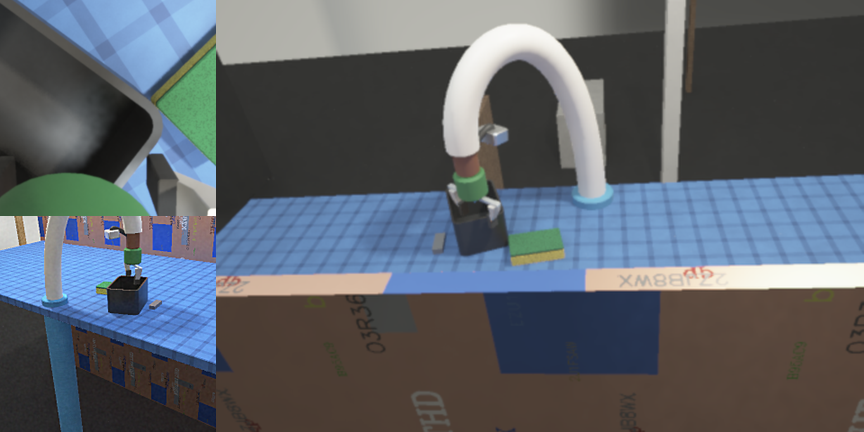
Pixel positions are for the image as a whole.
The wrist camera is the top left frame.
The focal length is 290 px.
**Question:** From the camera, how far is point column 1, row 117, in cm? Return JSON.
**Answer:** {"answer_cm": 21.1}

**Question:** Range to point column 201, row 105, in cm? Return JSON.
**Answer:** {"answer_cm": 18.5}

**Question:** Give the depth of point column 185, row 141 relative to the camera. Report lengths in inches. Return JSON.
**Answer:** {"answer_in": 8.6}

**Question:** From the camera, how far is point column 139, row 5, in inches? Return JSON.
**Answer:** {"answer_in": 7.9}

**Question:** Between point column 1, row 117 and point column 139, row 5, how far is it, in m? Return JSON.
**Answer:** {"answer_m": 0.129}

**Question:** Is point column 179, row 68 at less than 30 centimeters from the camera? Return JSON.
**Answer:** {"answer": true}

